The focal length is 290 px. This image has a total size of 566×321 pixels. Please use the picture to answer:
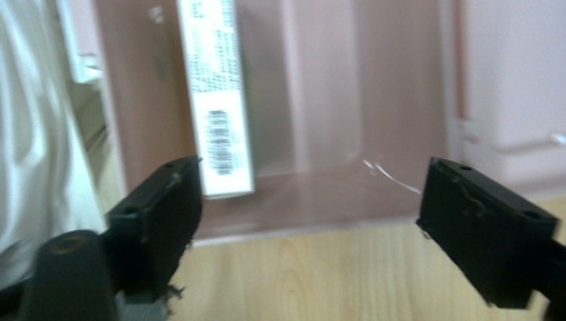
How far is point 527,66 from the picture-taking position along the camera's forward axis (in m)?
0.167

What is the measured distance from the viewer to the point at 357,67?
0.250 meters

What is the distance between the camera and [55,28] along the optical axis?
0.258 metres

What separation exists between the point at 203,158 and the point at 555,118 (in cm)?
20.8

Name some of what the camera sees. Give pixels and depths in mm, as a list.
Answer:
- pink box floor (347, 94): 253 mm

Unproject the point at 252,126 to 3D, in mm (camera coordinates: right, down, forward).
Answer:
(-26, -30, 256)

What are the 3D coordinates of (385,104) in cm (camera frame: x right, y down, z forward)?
(9.0, -4.8, 25.5)

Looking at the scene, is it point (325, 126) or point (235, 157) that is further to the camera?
point (325, 126)

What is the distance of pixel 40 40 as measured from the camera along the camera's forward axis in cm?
25.4

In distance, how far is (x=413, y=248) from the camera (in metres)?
0.275

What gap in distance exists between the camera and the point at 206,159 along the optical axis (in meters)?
0.165

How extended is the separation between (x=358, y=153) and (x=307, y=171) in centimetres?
4.8

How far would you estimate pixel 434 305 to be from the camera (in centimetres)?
28.5

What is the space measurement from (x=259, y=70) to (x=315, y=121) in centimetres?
6.5

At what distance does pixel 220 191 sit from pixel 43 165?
0.675 ft

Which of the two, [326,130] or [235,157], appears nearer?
[235,157]

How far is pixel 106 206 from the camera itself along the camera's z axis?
29.9cm

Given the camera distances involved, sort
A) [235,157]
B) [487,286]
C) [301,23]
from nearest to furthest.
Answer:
[487,286] < [235,157] < [301,23]
